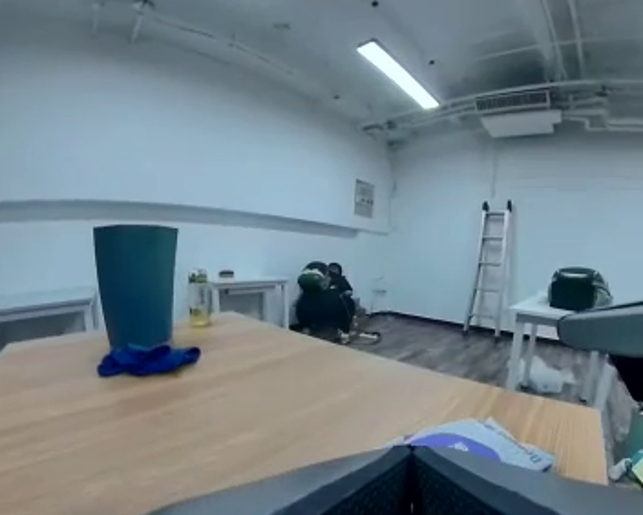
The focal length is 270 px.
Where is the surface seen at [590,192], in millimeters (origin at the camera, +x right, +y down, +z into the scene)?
(3208, -1008, 2392)

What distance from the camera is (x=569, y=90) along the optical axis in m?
2.22

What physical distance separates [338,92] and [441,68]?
130.7 cm

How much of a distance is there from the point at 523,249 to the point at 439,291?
1.41 meters

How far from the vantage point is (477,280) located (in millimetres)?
3317

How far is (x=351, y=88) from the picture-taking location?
3.59 meters

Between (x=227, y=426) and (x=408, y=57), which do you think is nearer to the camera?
(x=227, y=426)

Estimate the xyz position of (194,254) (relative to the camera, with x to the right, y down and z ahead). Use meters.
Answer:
(-1.307, -0.053, 2.919)

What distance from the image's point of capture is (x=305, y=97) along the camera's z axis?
3.62 meters

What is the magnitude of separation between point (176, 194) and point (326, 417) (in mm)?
2903

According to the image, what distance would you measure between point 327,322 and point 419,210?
239.4 cm

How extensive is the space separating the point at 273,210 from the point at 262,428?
3.24 meters

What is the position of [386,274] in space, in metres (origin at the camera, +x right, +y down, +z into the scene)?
(1.120, 0.289, 4.766)

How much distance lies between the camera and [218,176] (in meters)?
2.99

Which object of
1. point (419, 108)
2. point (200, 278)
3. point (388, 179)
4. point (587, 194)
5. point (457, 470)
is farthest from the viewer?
point (388, 179)

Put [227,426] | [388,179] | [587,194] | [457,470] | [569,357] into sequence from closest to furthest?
[457,470] < [227,426] < [569,357] < [587,194] < [388,179]

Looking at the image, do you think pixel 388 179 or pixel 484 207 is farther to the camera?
pixel 388 179

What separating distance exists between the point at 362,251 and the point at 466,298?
182.0 cm

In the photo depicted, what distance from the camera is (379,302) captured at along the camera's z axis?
15.453 ft

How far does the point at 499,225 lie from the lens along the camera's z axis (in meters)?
3.27

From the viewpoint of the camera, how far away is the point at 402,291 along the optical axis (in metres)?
4.44

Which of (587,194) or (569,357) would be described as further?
(587,194)

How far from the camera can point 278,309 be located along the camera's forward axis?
3.49m
